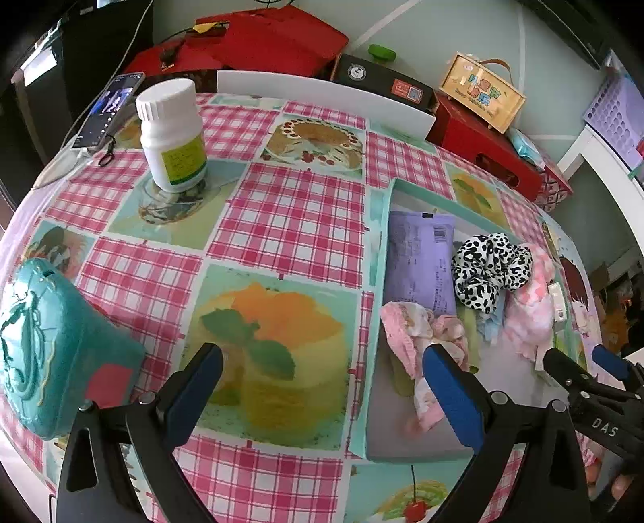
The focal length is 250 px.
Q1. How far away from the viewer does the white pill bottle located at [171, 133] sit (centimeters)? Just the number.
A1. 14.2

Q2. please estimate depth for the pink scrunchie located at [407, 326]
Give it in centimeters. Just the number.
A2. 12.6

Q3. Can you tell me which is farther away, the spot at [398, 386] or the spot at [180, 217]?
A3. spot at [180, 217]

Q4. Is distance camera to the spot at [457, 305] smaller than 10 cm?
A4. no

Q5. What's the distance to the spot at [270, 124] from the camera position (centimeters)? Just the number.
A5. 26.9

